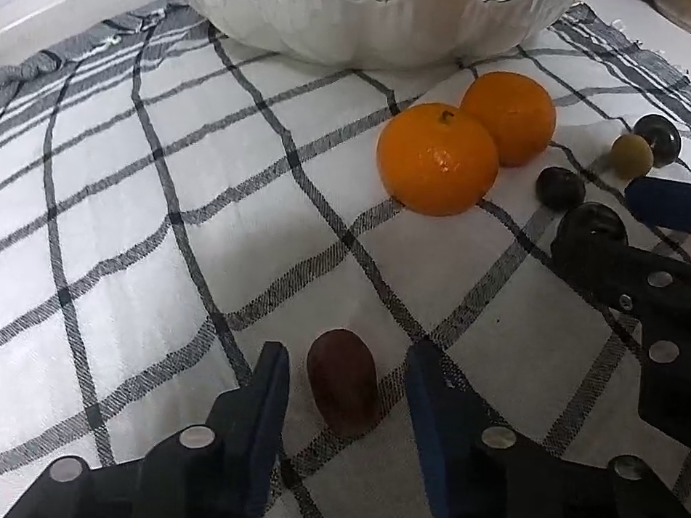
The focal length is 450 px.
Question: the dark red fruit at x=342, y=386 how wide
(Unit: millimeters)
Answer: 19 millimeters

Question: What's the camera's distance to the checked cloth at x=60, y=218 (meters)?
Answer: 0.182 meters

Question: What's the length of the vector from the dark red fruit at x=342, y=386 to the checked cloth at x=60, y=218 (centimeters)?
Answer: 15.7 centimeters

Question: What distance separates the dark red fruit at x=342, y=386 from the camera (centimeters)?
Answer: 12.0 centimeters

